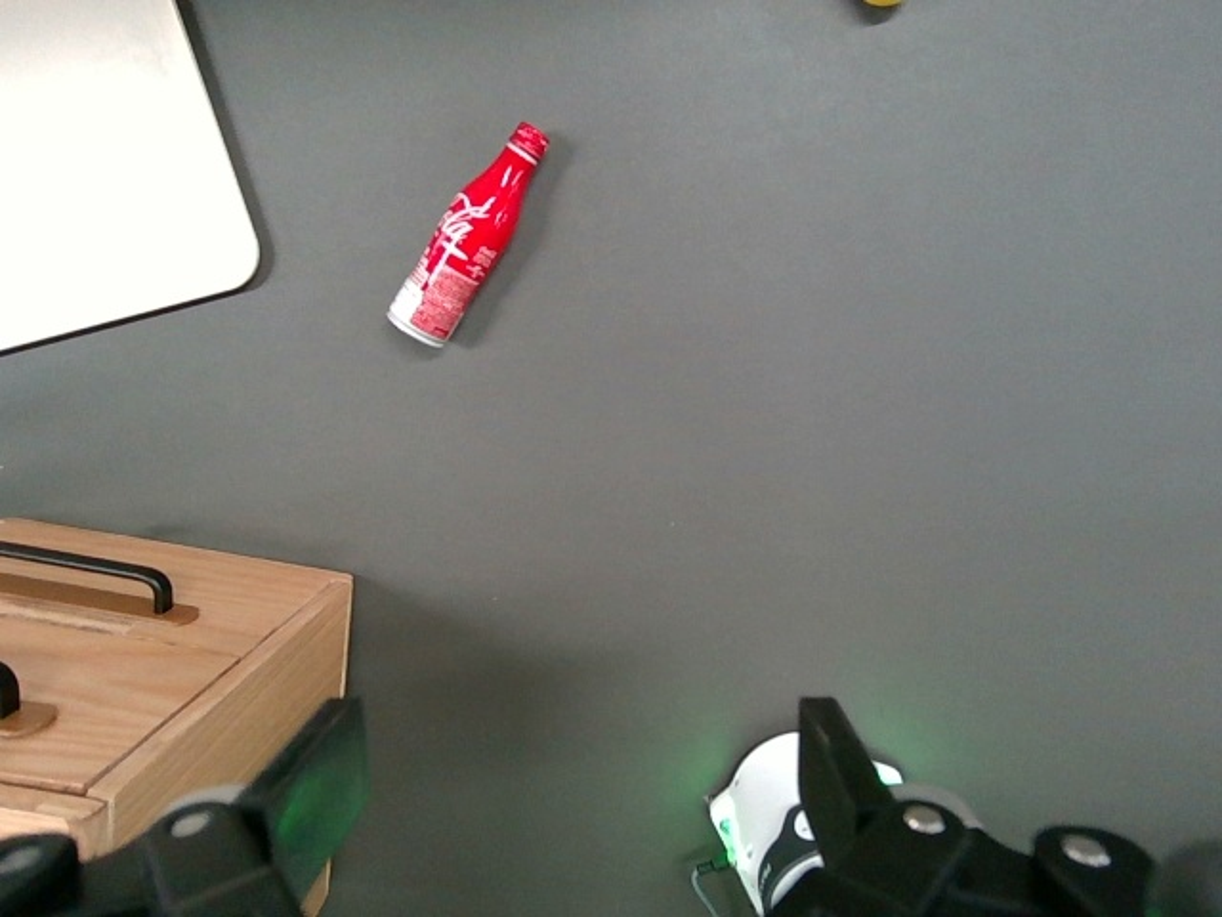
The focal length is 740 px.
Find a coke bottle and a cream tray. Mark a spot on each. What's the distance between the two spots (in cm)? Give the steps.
Coke bottle: at (463, 237), depth ≈ 56.5 cm
Cream tray: at (96, 172), depth ≈ 61.3 cm
Difference in the image plane ≈ 32.7 cm
Depth difference = 61.3 - 56.5 = 4.8 cm
Total distance = sqrt(difference in the image plane^2 + depth difference^2) = sqrt(32.7^2 + 4.8^2) = 33.1 cm
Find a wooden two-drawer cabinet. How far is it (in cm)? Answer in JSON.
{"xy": [155, 690], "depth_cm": 46.1}
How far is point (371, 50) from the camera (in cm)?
58.8
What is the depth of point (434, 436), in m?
0.65
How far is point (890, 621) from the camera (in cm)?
68.2
